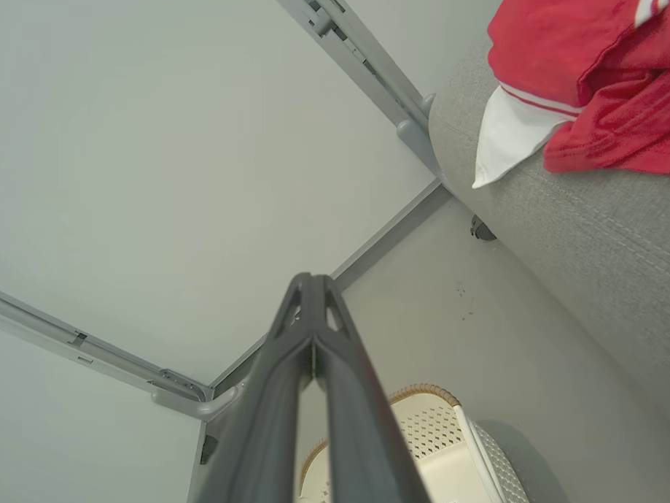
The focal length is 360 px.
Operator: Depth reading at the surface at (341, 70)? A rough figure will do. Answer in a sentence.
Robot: In this image, the depth of the surface at (341, 70) is roughly 70 centimeters.
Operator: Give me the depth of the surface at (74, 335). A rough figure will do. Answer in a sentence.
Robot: The depth of the surface at (74, 335) is 91 centimeters.
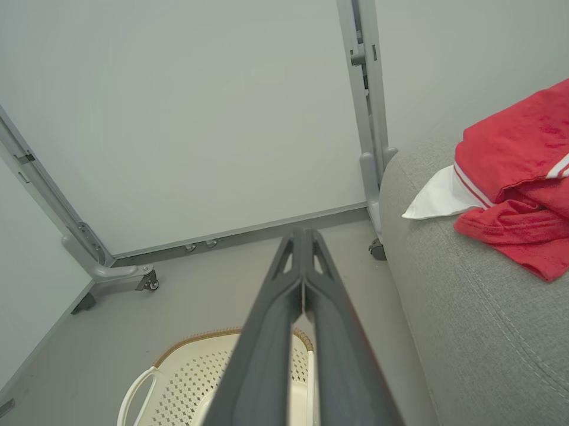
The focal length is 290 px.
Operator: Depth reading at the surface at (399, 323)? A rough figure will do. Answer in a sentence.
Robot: In this image, the depth of the surface at (399, 323) is roughly 60 centimeters.
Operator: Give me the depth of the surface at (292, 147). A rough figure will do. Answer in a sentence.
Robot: The depth of the surface at (292, 147) is 83 centimeters.
